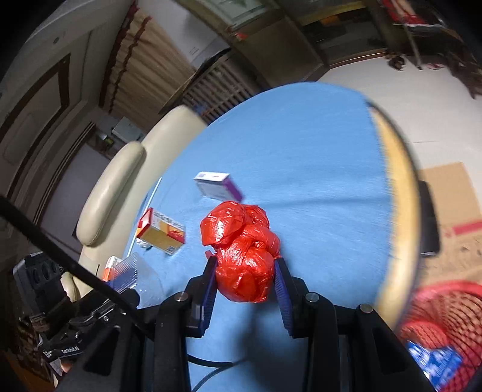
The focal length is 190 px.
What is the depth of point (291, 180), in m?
0.227
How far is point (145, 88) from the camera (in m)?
2.512
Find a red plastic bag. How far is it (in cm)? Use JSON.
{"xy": [245, 244], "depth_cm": 11.5}
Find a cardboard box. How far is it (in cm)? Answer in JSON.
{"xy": [159, 230], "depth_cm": 28.4}
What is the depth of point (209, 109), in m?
2.114
